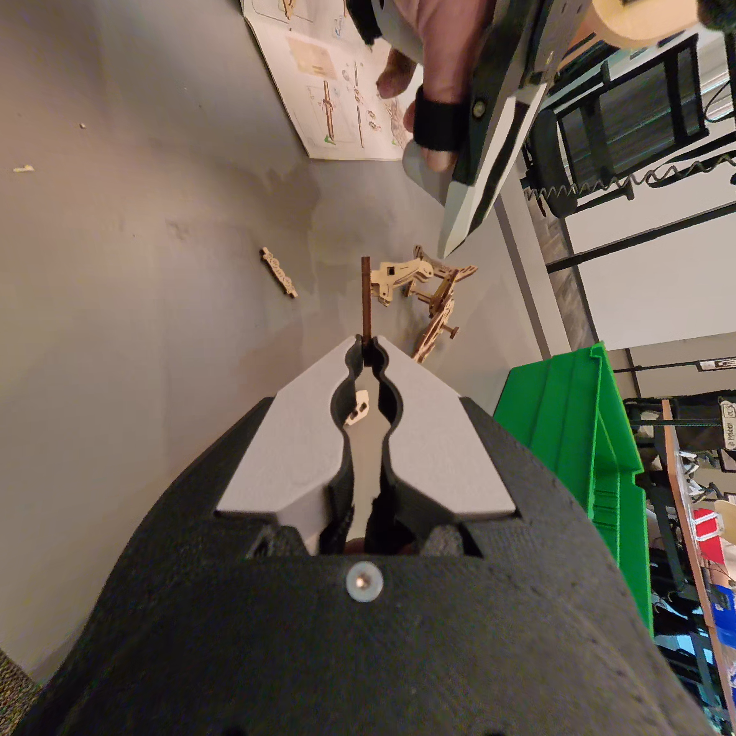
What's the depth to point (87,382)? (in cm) 12.0 cm
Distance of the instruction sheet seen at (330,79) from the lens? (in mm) 241 mm
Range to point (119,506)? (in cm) 12.1 cm
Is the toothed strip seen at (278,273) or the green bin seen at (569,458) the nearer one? the toothed strip
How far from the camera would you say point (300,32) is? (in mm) 225 mm
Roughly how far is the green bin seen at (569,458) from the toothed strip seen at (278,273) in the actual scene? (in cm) 26.0 cm
